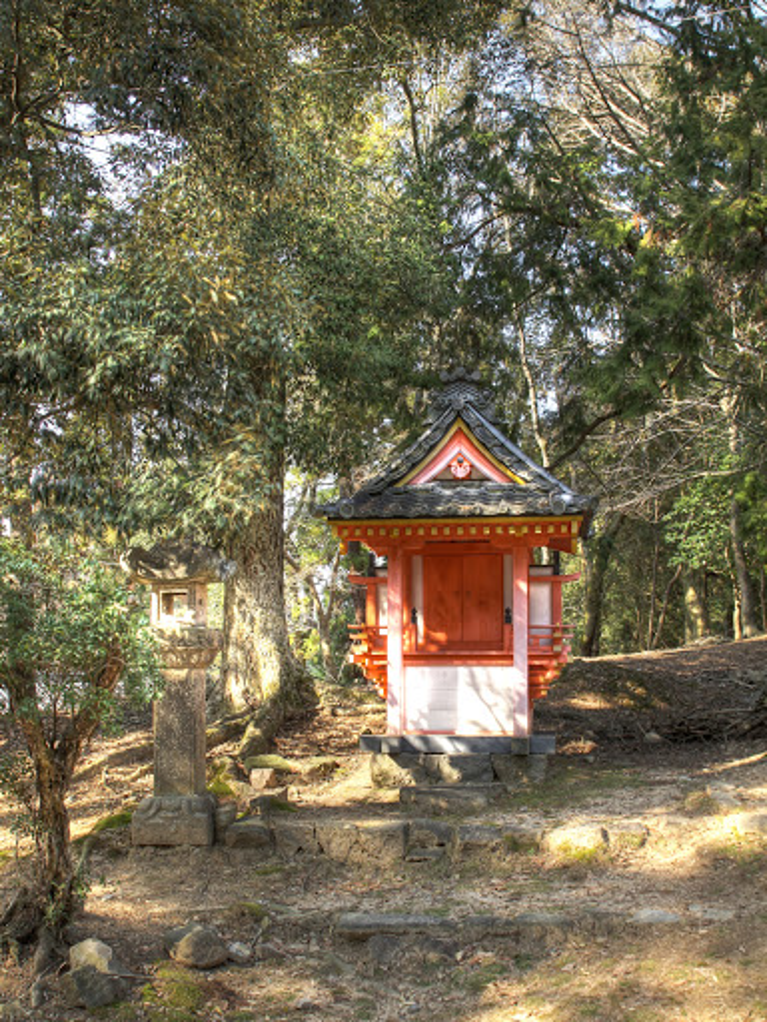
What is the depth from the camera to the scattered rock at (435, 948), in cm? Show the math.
Edges: (414, 947), (460, 952)
Actual size across the view ≈ 30.7 cm
Apparent size = √((460 - 414)² + (952 - 947)²) = 46 px
Focal length ≈ 920 px
Depth = focal length × actual size / apparent size = 920 × 30.7 / 46 = 614.0 cm
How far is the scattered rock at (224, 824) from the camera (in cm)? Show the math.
Edges: (222, 802), (222, 842)
Actual size across the view ≈ 36.8 cm
Apparent size = 842 - 802 = 40 px
Depth = focal length × actual size / apparent size = 920 × 36.8 / 40 = 846.4 cm
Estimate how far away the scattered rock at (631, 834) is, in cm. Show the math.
Edges: (608, 834), (649, 834)
Actual size across the view ≈ 35.6 cm
Apparent size = 649 - 608 = 41 px
Depth = focal length × actual size / apparent size = 920 × 35.6 / 41 = 798.8 cm
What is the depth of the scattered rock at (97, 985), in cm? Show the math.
Edges: (61, 987), (126, 987)
Actual size across the view ≈ 35.4 cm
Apparent size = 126 - 61 = 65 px
Depth = focal length × actual size / apparent size = 920 × 35.4 / 65 = 501.0 cm
